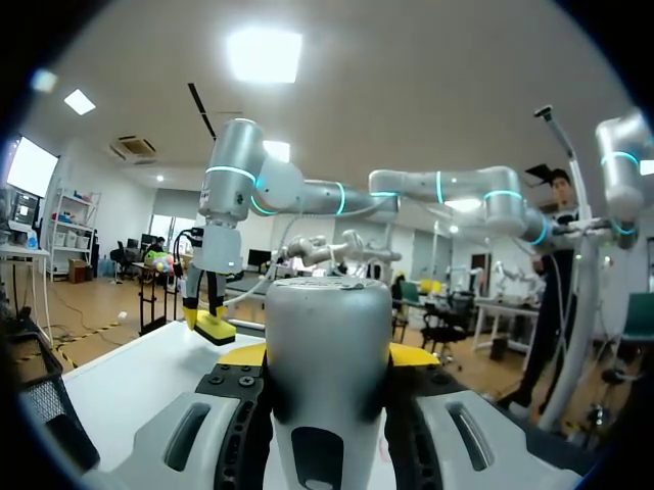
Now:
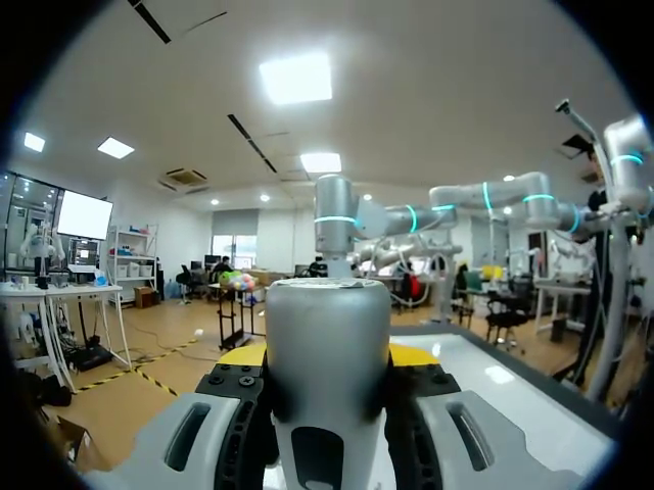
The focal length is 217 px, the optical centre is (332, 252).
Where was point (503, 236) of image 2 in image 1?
[446, 252]
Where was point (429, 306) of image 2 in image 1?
hidden
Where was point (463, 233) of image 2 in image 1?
[404, 244]
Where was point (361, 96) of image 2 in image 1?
[324, 86]
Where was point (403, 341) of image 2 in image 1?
hidden
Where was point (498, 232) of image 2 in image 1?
[441, 248]
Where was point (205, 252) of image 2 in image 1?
[143, 231]
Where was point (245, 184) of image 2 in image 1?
[192, 163]
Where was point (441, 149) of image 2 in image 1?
[396, 156]
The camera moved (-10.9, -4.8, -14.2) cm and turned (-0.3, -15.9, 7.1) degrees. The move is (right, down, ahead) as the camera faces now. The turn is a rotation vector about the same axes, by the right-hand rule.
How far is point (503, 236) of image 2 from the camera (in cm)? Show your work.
Match in image 1: (446, 252)
Lens distortion: too large to triangulate
Estimated depth ≈ 394.8 cm
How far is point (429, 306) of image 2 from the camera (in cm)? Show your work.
Match in image 1: hidden, so can't triangulate
Estimated depth ≈ 445.3 cm
